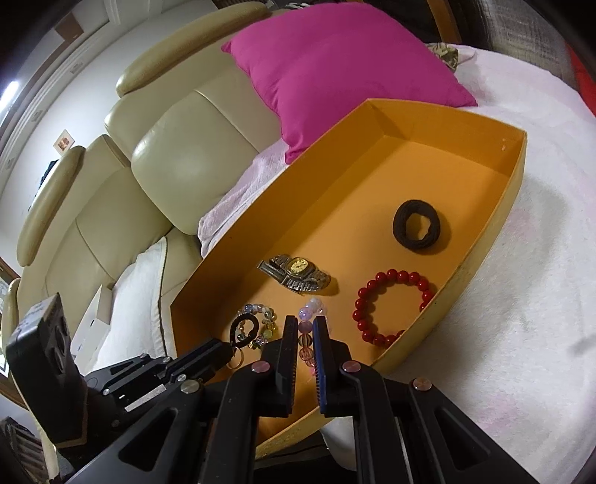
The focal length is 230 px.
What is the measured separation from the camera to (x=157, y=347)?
0.26 meters

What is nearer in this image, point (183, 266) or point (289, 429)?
point (289, 429)

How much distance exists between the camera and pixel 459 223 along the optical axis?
0.520ft

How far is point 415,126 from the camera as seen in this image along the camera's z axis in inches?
8.16

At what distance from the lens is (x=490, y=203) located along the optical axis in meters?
0.15

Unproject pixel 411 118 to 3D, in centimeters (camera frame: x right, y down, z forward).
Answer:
(12.6, -16.5, 20.3)

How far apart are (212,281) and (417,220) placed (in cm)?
22.8

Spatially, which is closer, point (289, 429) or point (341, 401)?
point (341, 401)

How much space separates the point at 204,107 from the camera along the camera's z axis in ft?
1.17

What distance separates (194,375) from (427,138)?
0.32 metres

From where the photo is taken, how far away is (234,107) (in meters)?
0.36

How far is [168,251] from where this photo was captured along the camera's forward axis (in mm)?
457

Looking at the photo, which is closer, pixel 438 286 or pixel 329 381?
pixel 329 381

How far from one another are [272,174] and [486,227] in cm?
33.7

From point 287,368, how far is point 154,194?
0.51m

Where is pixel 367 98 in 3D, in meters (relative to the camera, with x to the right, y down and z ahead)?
(0.098, -0.245, 0.267)

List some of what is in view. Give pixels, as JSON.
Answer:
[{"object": "red bead bracelet", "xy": [387, 302]}]

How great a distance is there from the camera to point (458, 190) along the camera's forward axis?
0.564ft
